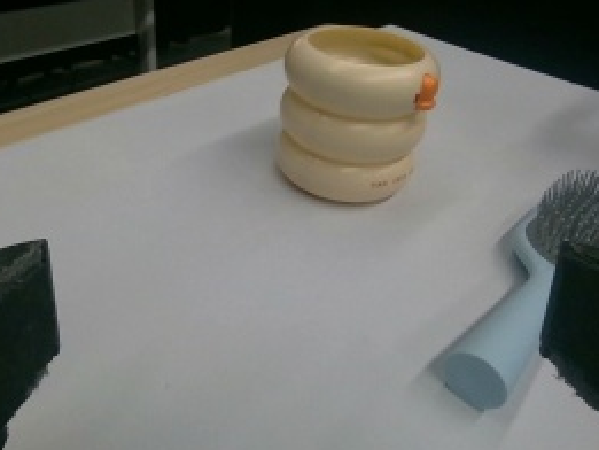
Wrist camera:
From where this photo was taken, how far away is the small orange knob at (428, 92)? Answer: 31.5 cm.
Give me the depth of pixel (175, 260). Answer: 29.5 cm.
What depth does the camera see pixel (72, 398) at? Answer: 21.5 cm.
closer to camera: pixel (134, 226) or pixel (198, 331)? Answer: Pixel (198, 331).
